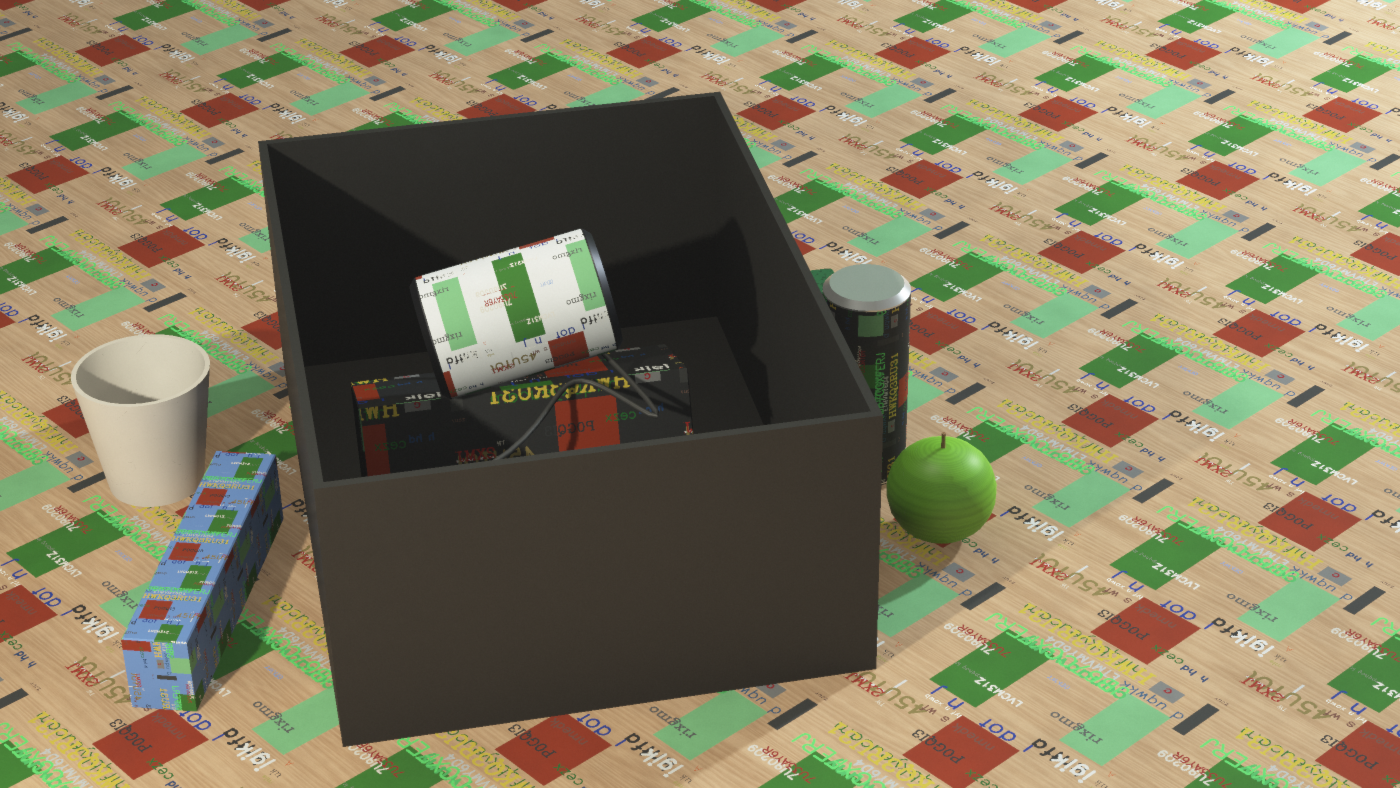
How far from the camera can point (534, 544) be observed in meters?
1.399

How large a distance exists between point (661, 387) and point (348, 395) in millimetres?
260

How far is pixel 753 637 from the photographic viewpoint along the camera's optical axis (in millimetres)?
1463

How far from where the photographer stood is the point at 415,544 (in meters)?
1.383

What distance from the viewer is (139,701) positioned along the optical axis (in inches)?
57.89

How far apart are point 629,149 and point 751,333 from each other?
14.8 cm

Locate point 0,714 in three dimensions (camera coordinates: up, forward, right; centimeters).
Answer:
(-17.8, 147.1, -38.7)

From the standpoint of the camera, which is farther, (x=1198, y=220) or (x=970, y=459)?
(x=1198, y=220)

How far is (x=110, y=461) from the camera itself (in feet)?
5.322

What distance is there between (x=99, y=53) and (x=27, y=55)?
5.9 centimetres

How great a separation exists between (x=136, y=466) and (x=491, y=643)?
0.312 m

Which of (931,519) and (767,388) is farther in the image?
(767,388)

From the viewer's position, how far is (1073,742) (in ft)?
4.715

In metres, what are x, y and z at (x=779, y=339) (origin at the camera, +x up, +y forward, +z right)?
(0.033, 1.618, 0.048)

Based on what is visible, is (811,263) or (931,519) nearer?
(931,519)

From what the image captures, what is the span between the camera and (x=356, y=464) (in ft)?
5.479

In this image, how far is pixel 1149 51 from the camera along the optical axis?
2.171 meters
